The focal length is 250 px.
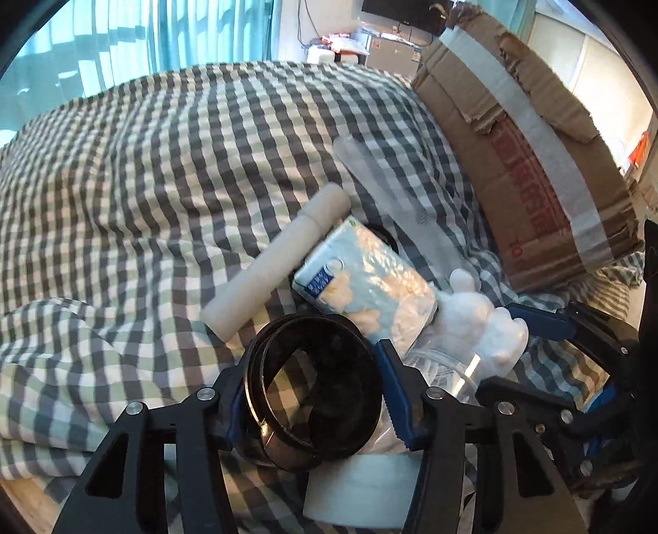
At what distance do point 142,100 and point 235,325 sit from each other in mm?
305

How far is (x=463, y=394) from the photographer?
124mm

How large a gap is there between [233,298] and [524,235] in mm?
232

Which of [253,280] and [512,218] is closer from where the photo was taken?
[253,280]

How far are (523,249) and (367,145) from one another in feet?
0.541

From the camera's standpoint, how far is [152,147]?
16.4 cm

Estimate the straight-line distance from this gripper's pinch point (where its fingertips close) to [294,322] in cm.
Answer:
3.2

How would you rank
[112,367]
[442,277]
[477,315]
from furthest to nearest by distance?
1. [442,277]
2. [477,315]
3. [112,367]

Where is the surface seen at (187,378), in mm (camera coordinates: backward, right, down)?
(-108, -65, 48)

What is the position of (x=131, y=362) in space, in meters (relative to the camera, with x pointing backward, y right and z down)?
(-0.100, -0.096, 0.041)

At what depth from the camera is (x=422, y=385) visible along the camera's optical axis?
0.269ft

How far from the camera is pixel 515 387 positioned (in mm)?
92

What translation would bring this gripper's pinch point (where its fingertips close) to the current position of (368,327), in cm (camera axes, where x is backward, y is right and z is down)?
(-1.0, 2.9, -0.9)

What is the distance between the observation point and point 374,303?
0.142 metres

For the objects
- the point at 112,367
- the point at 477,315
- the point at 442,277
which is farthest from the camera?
the point at 442,277

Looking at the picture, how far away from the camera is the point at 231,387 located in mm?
81

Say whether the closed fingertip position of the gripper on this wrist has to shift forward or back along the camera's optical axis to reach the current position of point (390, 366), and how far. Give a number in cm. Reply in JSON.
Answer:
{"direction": "back", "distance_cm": 3.6}

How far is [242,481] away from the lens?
0.086m

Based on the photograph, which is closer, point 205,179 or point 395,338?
point 395,338

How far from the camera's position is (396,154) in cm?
18.5

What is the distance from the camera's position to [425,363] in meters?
0.136

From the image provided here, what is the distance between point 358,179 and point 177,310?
0.152 metres

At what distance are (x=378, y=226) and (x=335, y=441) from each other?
14.1 cm

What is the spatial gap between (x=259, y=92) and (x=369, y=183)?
13.9 centimetres

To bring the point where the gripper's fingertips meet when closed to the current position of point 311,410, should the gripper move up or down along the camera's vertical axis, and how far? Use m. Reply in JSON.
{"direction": "down", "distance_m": 0.027}

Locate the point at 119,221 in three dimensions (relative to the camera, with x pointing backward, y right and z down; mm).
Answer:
(-161, -167, -51)
